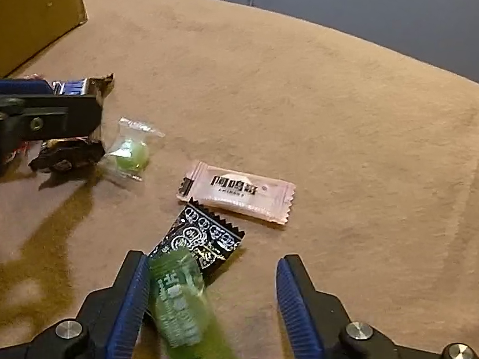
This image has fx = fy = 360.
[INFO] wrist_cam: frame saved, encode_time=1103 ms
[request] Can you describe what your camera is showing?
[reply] Several small wrapped items, including pink, black and green packets, lie on a tan surface near the gripper's fingers.
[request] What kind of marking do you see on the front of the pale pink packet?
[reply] Dark printed characters
[request] How much does the pink packet at pixel [236, 192] measure along its longest side?
[reply] 4.9 cm
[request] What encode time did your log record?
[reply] 1103 ms
